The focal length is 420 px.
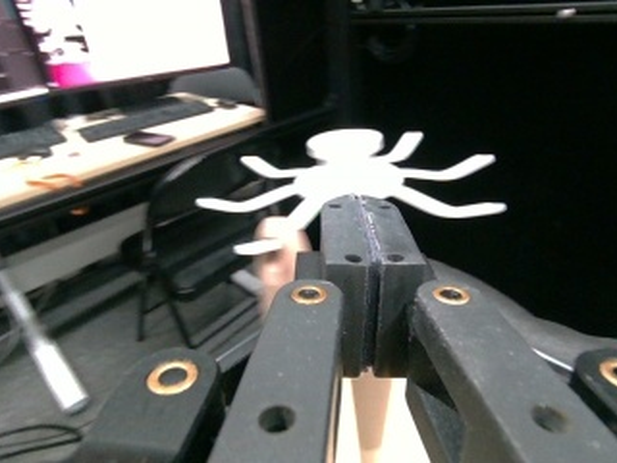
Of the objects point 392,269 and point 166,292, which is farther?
point 166,292

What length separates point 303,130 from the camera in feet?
4.62

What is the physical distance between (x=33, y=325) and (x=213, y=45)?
122.1 cm

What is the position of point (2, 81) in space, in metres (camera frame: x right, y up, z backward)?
(-0.909, 0.446, -1.282)

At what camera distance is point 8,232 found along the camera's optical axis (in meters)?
0.90

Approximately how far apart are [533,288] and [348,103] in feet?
2.89

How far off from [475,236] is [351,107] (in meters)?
0.62

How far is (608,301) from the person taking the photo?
120.1cm

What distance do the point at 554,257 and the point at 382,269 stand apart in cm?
139.9

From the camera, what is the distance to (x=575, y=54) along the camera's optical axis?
0.99m

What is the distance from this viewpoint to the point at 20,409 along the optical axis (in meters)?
1.38

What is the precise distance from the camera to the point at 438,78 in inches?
50.38

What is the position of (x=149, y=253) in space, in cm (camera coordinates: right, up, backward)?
(-42.1, -5.9, -113.0)

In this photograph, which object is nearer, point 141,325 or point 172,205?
point 172,205

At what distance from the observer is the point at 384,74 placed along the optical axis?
1424 millimetres

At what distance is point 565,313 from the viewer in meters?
1.31
